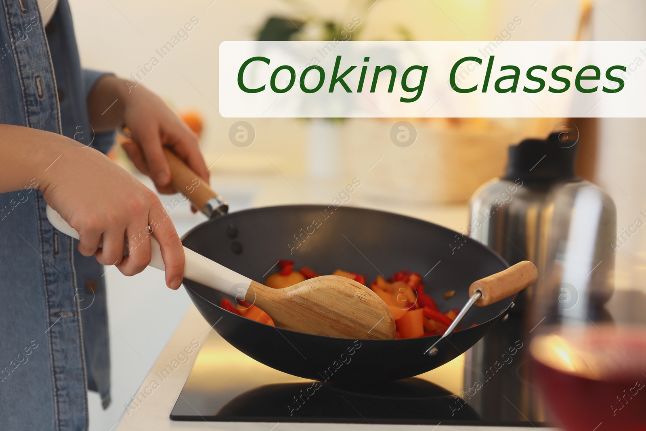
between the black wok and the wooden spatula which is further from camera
the black wok
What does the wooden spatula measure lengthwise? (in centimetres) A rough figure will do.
roughly 30 centimetres
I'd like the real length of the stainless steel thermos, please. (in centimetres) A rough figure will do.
roughly 18 centimetres
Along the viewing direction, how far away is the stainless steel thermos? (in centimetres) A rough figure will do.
roughly 69 centimetres
